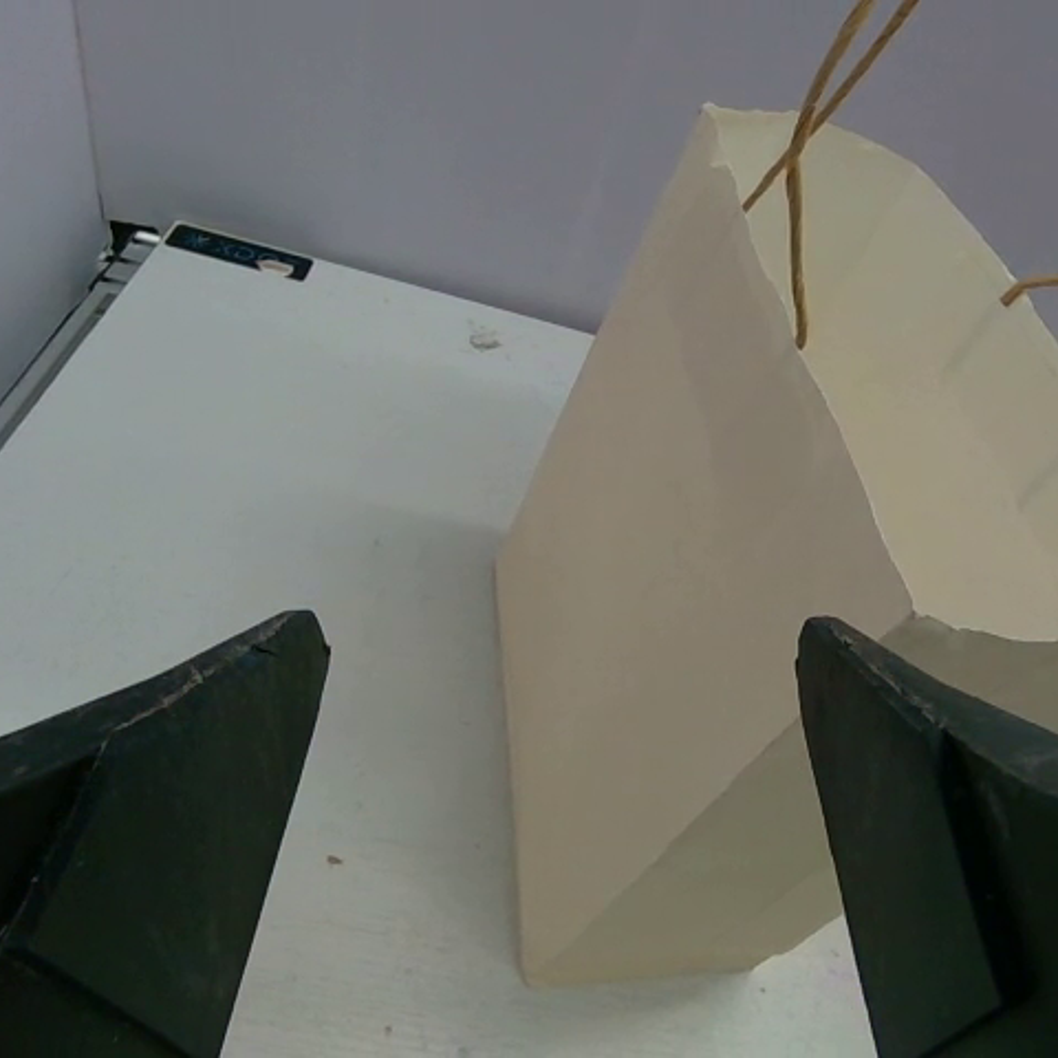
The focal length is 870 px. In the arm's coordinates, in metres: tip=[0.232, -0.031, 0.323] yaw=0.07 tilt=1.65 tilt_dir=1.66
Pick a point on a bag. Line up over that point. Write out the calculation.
Bag: pixel (900, 474)
Where the gripper would land: below the picture
Gap right in the picture ~ 0.174 m
Gap up in the picture ~ 0.188 m
Picture right, in the arm's axes = (cos(yaw), sin(yaw)) = (cos(0.07), sin(0.07)) = (0.998, 0.070)
Picture up, in the arm's axes = (-sin(yaw), cos(yaw)) = (-0.070, 0.998)
Move = gap right * picture right + gap up * picture up = 0.174 * (0.998, 0.070) + 0.188 * (-0.070, 0.998) = (0.160, 0.200) m
Goal = tip + move = (0.232, -0.031) + (0.160, 0.200) = (0.392, 0.169) m
Distance to move = sqrt(0.160**2 + 0.200**2) = 0.256 m
Lined up before moving (within 0.02 m)? 0.256 >= 0.02, so no
